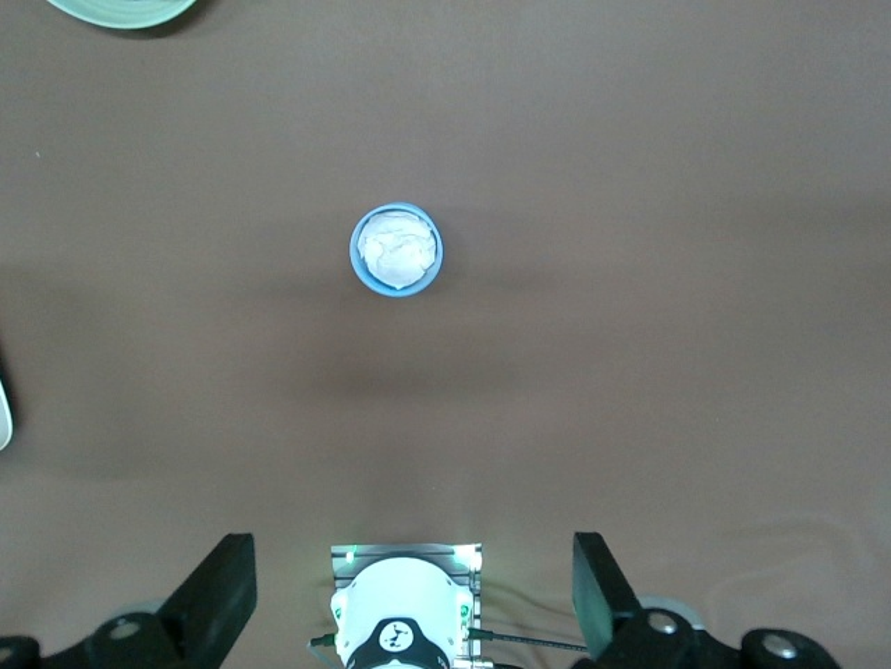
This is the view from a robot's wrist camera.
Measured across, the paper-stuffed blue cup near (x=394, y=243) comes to 8.2 centimeters.
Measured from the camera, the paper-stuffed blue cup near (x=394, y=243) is 49.0 centimeters away.
